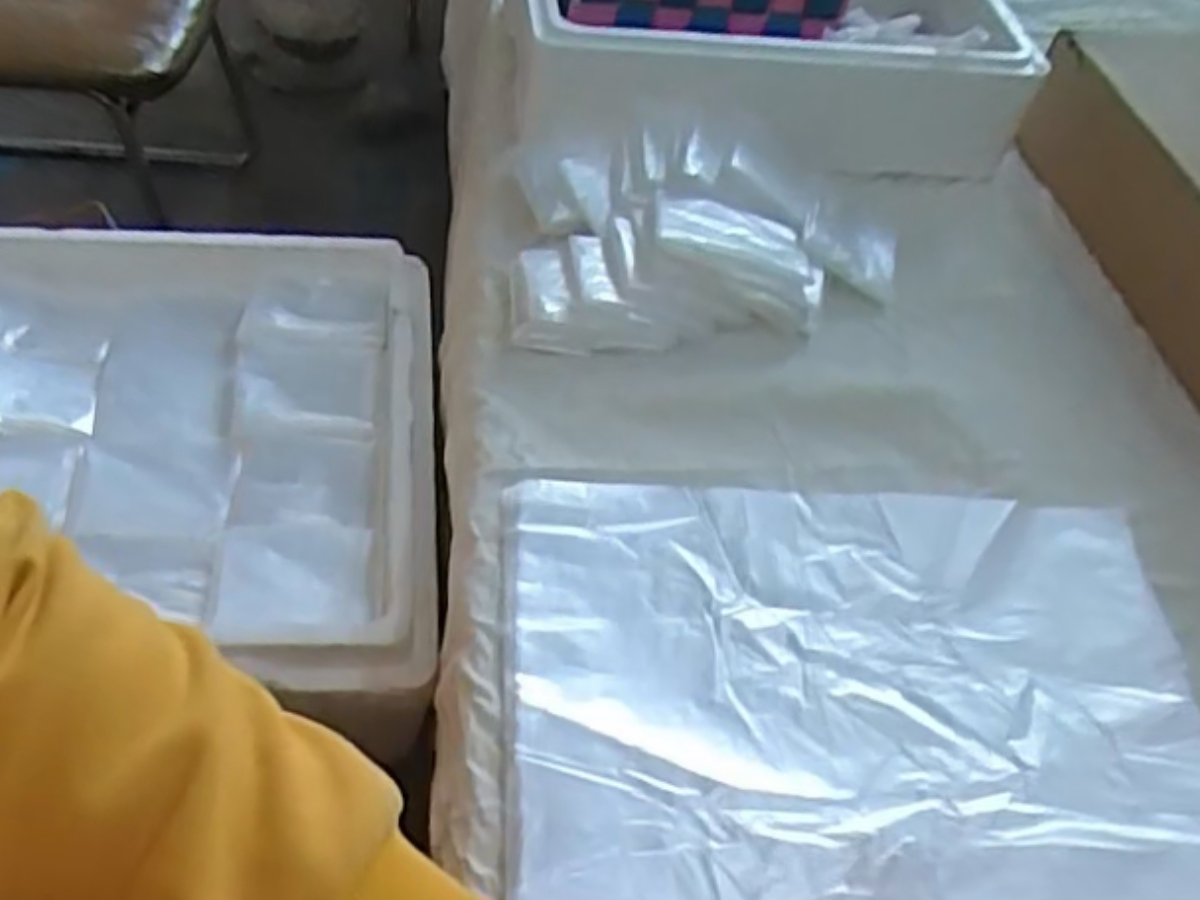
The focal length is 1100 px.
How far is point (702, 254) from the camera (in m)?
0.607
